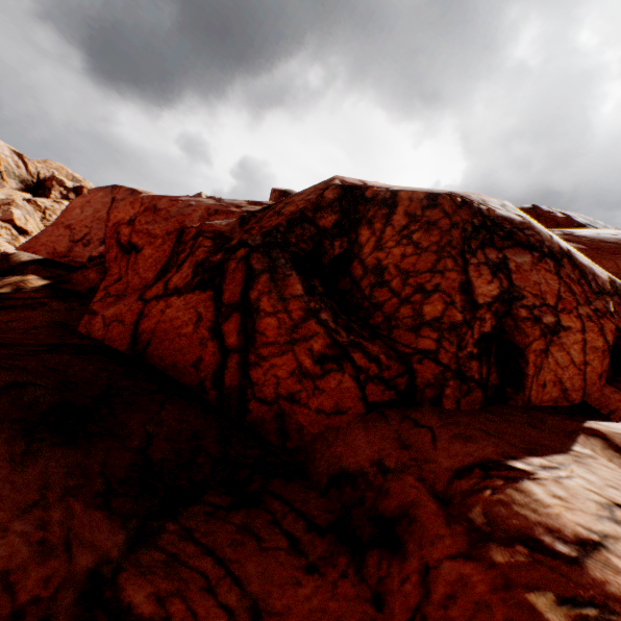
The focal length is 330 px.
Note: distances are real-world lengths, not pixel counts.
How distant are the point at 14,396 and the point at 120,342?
16.5ft

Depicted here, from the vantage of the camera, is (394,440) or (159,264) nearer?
(394,440)

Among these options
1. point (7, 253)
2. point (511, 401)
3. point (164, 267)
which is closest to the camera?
point (511, 401)

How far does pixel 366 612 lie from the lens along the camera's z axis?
482 cm

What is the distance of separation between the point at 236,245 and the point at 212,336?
2.74 meters

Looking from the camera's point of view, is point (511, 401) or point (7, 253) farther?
point (7, 253)

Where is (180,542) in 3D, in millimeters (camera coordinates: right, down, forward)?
(-1920, 3441, 4933)

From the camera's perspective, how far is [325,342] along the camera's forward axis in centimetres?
792

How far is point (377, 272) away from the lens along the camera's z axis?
9009mm

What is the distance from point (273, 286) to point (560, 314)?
7.40 meters

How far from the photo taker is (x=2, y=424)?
5.03 meters

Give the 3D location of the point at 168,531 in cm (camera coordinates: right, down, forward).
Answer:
(-212, 331, 498)

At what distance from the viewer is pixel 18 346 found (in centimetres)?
804

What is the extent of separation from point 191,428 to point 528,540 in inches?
254

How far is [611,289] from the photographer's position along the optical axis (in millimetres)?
11003

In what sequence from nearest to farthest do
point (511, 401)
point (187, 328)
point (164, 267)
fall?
point (511, 401)
point (187, 328)
point (164, 267)

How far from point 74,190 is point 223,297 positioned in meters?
62.7

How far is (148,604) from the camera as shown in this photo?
4.12 meters

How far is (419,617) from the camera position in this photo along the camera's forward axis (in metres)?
4.59

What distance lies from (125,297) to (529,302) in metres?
12.5

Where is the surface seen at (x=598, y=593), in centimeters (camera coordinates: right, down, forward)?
(335, 329, 378)

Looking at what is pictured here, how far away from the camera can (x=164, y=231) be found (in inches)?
479

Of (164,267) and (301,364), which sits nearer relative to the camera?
(301,364)
